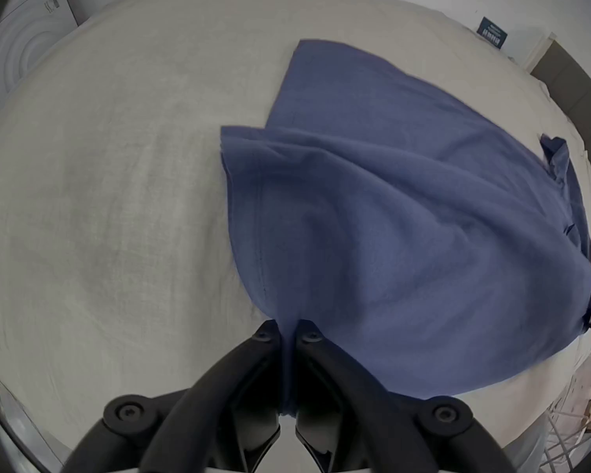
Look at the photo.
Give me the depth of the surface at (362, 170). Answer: 14.5 cm.
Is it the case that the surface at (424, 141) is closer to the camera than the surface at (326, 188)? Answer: No.
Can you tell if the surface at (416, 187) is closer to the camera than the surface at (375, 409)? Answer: No.
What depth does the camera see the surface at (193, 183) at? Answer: 13.5 cm.
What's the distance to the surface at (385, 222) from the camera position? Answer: 14.3 cm.
